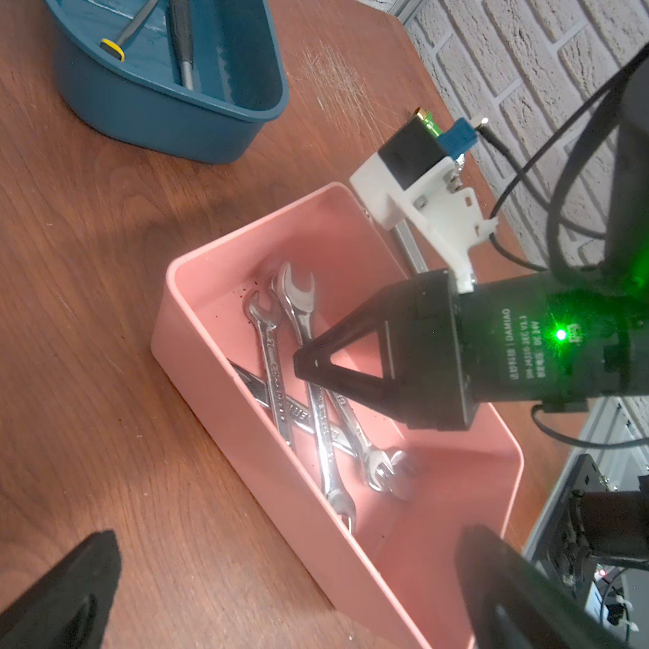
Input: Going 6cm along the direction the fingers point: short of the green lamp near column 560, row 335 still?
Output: Yes.
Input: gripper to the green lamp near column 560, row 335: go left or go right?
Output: Right.
